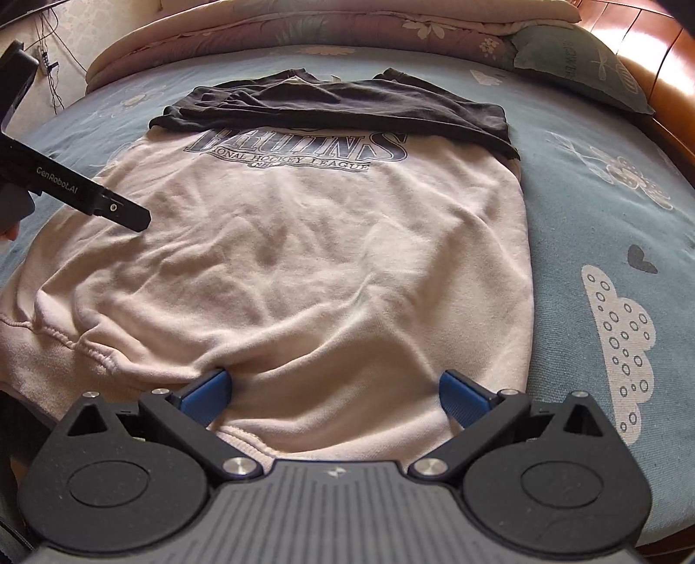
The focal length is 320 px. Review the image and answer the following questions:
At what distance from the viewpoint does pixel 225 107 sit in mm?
342

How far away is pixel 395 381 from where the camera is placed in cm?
14.4

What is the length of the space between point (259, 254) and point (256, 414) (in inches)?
4.01

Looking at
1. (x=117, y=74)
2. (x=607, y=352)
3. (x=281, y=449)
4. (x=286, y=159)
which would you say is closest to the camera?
(x=281, y=449)

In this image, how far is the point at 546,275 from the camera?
0.188 meters

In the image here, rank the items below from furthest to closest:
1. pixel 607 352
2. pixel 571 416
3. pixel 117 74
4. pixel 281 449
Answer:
1. pixel 117 74
2. pixel 607 352
3. pixel 281 449
4. pixel 571 416

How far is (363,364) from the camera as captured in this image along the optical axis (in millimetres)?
145

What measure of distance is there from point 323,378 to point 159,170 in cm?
28.1

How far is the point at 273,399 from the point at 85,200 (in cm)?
17.9

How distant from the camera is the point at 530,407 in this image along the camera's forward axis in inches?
3.13

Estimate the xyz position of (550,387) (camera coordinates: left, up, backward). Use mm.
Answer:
(-116, -48, -142)

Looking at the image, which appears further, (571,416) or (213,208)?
(213,208)

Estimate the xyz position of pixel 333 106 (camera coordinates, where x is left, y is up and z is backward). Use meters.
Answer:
(0.003, 0.240, -0.353)

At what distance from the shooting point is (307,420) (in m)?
0.134

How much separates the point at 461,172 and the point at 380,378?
19.7 cm

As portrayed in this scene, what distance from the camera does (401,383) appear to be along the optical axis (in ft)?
0.473

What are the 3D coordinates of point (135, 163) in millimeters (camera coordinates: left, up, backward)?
(227, 153, -294)

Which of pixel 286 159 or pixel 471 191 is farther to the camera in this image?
pixel 286 159

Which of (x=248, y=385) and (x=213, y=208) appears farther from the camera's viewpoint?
(x=213, y=208)

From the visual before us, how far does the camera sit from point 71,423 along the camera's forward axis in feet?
0.201

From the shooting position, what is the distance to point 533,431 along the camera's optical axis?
0.249 ft

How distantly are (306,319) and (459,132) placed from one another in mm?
245

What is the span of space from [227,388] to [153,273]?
108 millimetres
